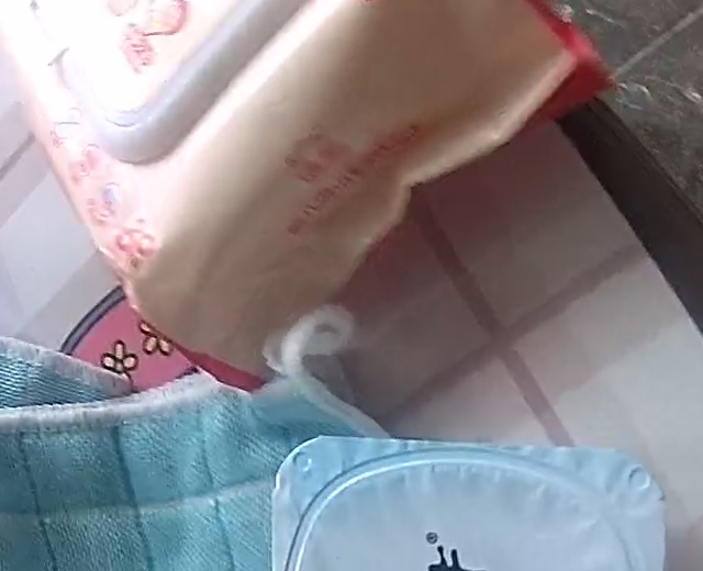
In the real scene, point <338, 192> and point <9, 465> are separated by 12.1 cm, point to point.
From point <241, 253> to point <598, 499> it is 9.2 cm.
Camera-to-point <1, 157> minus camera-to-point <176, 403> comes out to 5.7 cm.
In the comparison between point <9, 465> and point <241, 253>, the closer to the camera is point <241, 253>.
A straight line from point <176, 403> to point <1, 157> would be 12.3 cm long.
